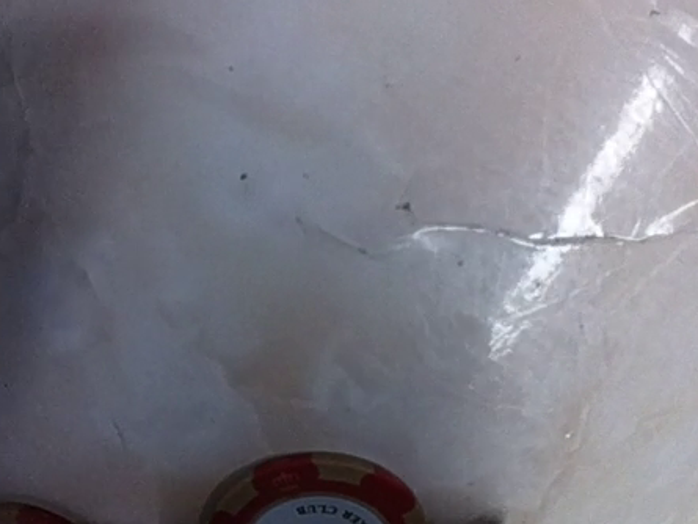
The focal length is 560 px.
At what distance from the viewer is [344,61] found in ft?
0.247

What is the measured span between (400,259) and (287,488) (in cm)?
4.3

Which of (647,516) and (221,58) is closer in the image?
(221,58)

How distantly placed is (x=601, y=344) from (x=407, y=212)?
0.134 ft

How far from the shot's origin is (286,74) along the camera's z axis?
75 millimetres

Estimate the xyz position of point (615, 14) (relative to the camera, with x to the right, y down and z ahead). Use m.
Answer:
(0.043, -0.040, 0.076)

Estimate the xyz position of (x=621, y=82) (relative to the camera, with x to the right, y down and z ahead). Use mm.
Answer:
(43, -29, 78)

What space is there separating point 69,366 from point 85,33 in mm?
53

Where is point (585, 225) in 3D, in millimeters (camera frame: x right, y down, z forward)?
(38, -6, 83)

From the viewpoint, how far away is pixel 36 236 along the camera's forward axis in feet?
0.254

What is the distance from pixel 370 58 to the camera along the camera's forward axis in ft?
0.248

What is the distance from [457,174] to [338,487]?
0.178ft

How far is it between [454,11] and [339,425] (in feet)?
0.218

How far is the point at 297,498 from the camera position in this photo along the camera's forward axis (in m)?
0.088

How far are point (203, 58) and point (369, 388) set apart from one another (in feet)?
0.183

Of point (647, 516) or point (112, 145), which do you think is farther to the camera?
point (647, 516)

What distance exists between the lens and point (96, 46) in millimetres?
72

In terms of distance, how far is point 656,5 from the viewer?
7.6cm

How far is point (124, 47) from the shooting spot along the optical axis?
73 mm

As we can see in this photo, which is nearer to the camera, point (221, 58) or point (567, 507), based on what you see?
point (221, 58)

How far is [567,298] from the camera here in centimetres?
8.5
